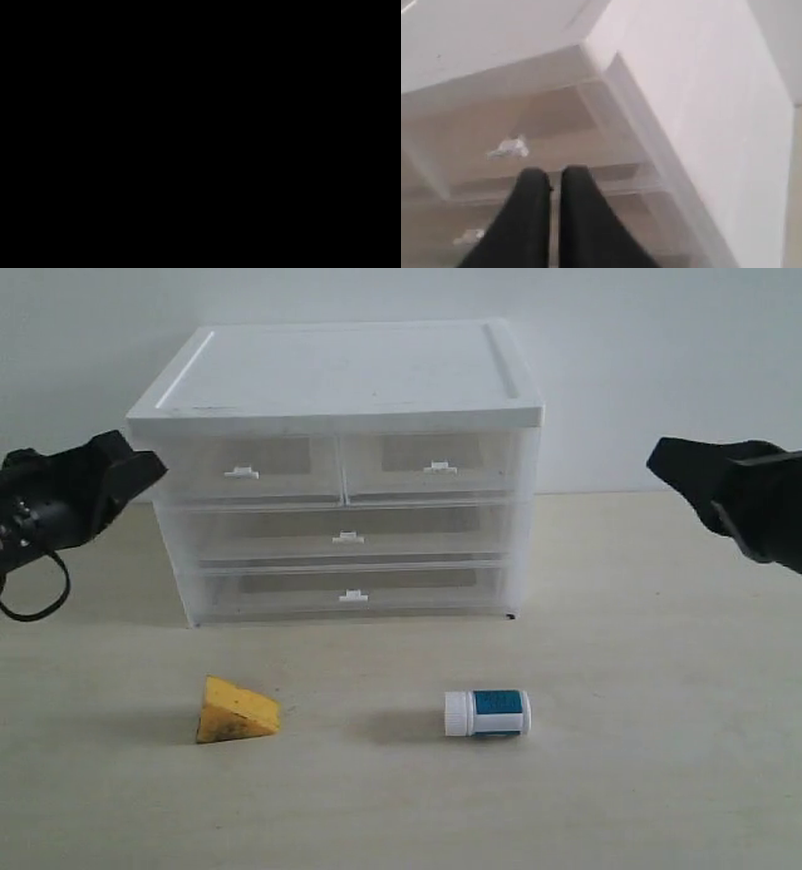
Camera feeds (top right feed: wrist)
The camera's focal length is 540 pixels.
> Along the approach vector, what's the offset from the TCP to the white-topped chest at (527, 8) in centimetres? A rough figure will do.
About 23 centimeters.
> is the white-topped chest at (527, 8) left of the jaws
Yes.
